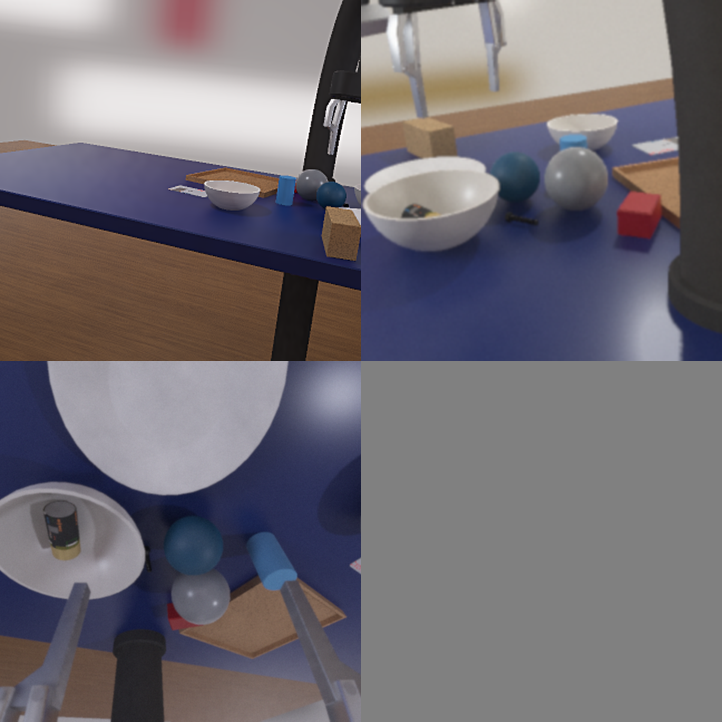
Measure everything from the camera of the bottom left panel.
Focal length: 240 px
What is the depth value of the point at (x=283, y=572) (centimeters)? approx. 22.7 cm
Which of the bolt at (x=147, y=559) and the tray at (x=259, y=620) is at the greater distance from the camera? the tray
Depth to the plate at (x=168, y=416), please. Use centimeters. approx. 17.3 cm
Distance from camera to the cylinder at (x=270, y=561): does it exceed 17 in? no
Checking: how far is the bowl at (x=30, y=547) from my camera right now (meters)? approx. 0.220 m
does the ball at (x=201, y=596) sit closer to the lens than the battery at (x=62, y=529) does no
